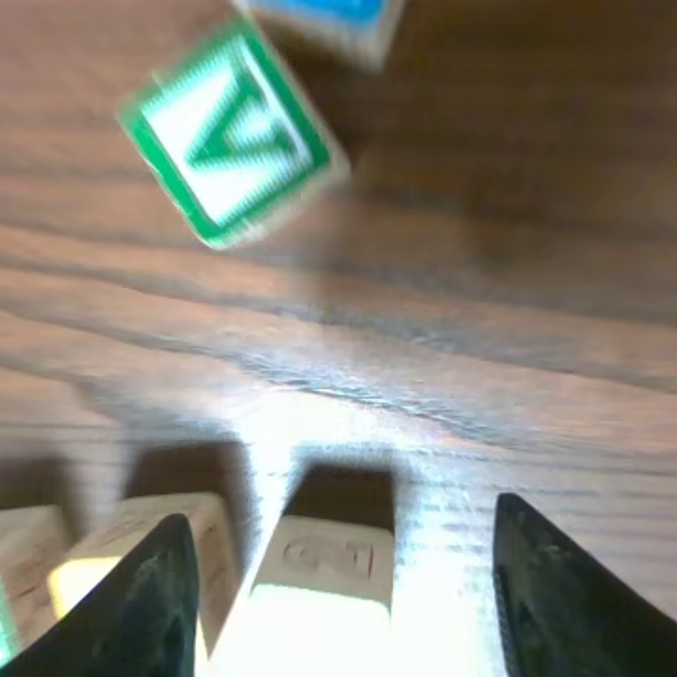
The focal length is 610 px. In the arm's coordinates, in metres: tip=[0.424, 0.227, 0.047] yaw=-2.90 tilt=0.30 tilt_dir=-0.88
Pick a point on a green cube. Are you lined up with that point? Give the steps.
Green cube: at (230, 134)
Where the gripper would land: (358, 442)
Gap right in the image ~ -0.021 m
Gap up in the image ~ 0.067 m
Image right, in the arm's axes = (cos(yaw), sin(yaw)) = (cos(-2.90), sin(-2.90)) = (-0.971, -0.239)
Image up, in the arm's axes = (-sin(yaw), cos(yaw)) = (0.239, -0.971)
Move = gap right * image right + gap up * image up = -0.021 * (-0.971, -0.239) + 0.067 * (0.239, -0.971) = (0.036, -0.060) m
Goal = tip + move = (0.424, 0.227) + (0.036, -0.060) = (0.460, 0.167) m
Distance to move = sqrt(0.036**2 + (-0.060)**2) = 0.070 m
Lined up (within 0.02 m)? 0.070 >= 0.02, so no
